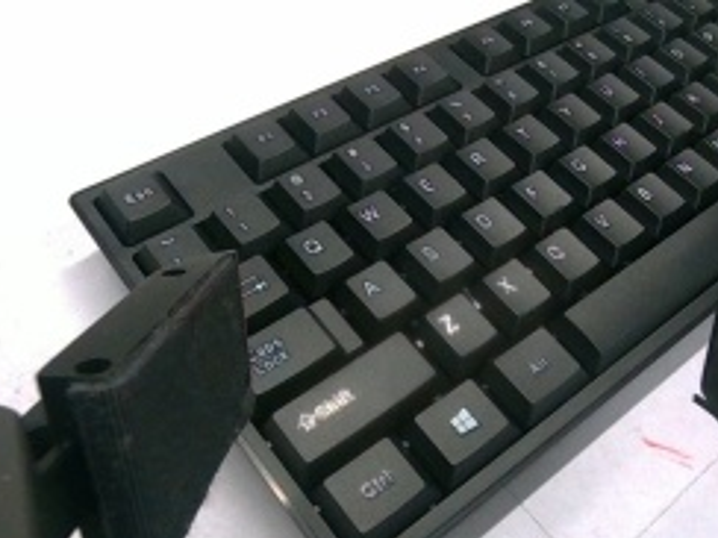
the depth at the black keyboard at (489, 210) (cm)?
17.3
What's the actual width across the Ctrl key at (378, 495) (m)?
0.020
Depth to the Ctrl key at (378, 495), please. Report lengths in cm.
13.1
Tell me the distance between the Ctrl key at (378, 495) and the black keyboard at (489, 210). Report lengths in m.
0.084
